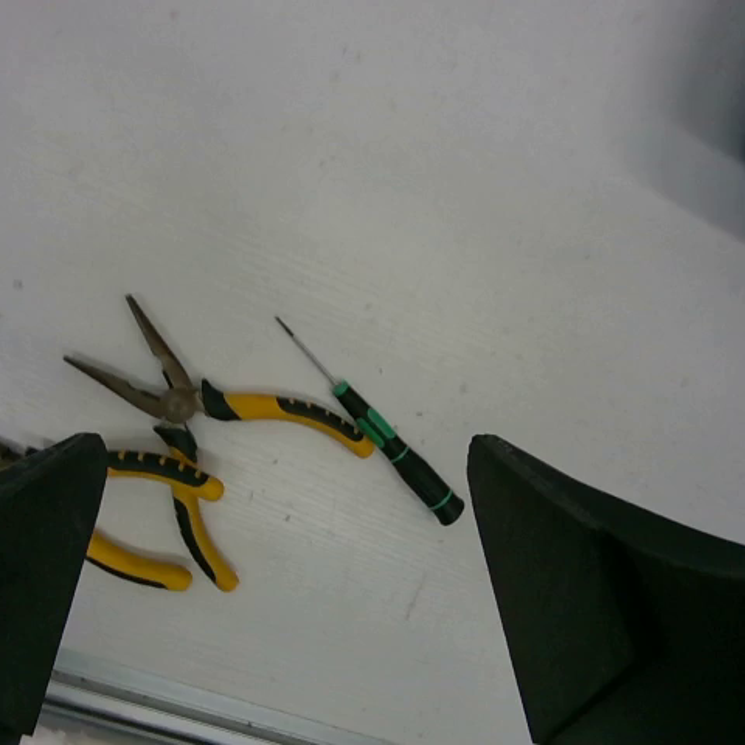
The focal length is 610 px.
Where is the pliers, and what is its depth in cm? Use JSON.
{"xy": [157, 471], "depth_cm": 28.8}
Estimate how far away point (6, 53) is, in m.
0.28
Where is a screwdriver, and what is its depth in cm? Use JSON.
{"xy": [390, 443], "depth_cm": 32.2}
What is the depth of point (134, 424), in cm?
30.9
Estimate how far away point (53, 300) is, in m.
0.30
